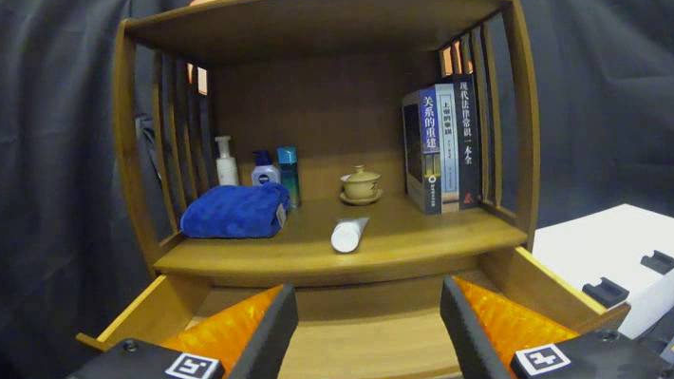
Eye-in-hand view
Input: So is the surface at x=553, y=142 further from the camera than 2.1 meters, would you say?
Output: No.
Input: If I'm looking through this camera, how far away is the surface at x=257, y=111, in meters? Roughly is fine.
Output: Somewhere near 0.68 meters.
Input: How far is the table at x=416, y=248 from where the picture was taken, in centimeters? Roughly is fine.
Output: I'd estimate 40 centimeters.
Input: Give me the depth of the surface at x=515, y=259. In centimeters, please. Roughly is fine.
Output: Roughly 37 centimeters.
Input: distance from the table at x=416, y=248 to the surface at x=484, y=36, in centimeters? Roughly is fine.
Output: Looks like 41 centimeters.
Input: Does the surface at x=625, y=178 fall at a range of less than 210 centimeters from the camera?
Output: Yes.
